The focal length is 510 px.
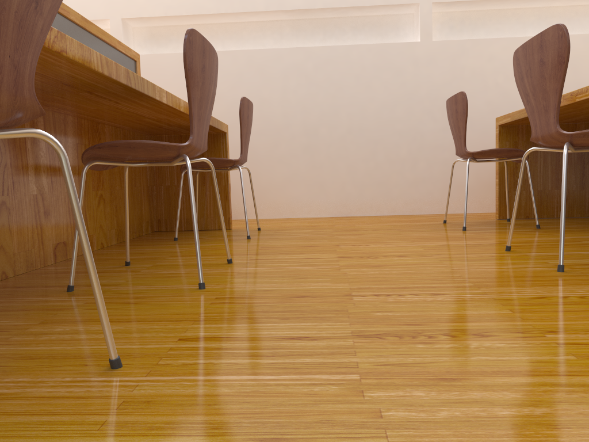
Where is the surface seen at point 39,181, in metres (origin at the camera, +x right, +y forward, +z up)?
(-0.89, 1.79, 0.14)

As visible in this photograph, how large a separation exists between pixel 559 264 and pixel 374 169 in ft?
7.48

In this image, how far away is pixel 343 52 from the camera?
11.8 feet

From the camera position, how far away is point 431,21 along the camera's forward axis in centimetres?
354

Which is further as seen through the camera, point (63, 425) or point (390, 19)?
point (390, 19)

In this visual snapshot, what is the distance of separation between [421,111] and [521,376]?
10.2 feet

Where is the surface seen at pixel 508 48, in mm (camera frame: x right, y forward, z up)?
(1477, 3525, 1194)

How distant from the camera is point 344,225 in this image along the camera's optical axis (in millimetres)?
3017

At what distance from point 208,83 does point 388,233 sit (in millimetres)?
1330

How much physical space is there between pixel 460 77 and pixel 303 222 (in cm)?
151

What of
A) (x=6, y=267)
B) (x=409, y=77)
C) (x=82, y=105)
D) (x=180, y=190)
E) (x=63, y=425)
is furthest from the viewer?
(x=409, y=77)

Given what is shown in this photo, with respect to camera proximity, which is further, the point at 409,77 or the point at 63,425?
the point at 409,77

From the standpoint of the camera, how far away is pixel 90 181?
85.9 inches

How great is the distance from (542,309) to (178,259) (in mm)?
1260

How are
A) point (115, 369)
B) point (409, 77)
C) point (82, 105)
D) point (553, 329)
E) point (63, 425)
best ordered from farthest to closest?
point (409, 77) → point (82, 105) → point (553, 329) → point (115, 369) → point (63, 425)

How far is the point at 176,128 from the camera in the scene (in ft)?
8.56

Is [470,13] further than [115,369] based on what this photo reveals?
Yes

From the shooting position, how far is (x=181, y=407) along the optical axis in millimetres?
642

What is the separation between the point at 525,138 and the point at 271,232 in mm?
1601

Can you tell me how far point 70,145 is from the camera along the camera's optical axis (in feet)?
6.61

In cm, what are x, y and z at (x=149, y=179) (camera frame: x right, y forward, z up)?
(-83, 293, 24)

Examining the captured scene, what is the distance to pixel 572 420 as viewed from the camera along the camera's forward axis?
0.58m

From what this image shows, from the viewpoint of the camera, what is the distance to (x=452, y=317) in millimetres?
1002
